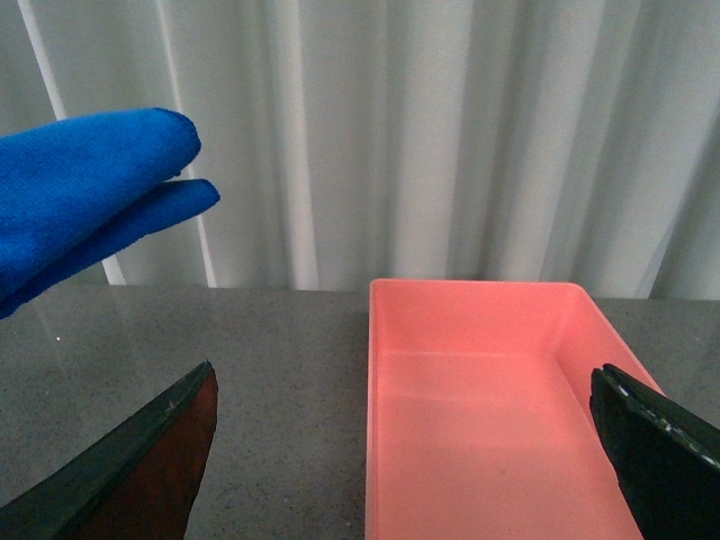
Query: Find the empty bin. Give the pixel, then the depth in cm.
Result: (484, 416), 47.6 centimetres
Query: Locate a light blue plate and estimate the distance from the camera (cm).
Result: Can't see any light blue plate.
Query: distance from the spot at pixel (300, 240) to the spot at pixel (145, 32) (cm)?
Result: 32.8
